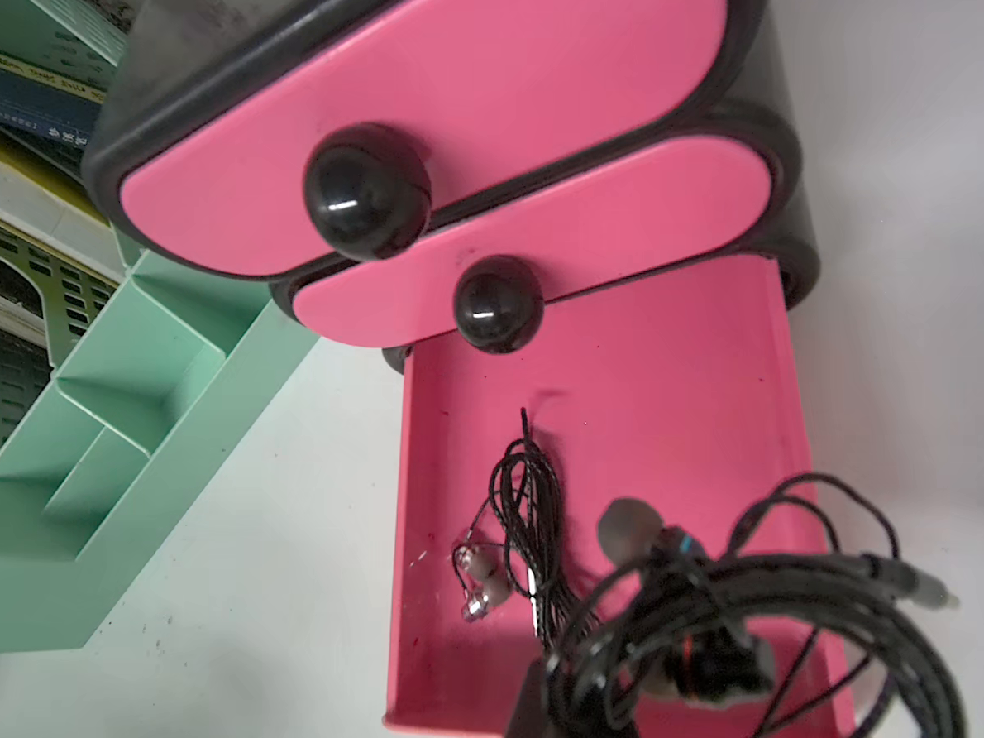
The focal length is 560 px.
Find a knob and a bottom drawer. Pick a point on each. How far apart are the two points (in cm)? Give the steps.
Knob: at (368, 187), depth ≈ 13.1 cm
Bottom drawer: at (649, 380), depth ≈ 24.3 cm
Offset in the image plane ≈ 9.5 cm
Depth offset = 24.3 - 13.1 = 11.2 cm
Distance = √(offset in the image plane² + depth offset²) = √(9.5² + 11.2²) = 14.7 cm
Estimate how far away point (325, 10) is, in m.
0.11
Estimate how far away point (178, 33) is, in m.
0.14
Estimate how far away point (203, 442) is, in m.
0.38
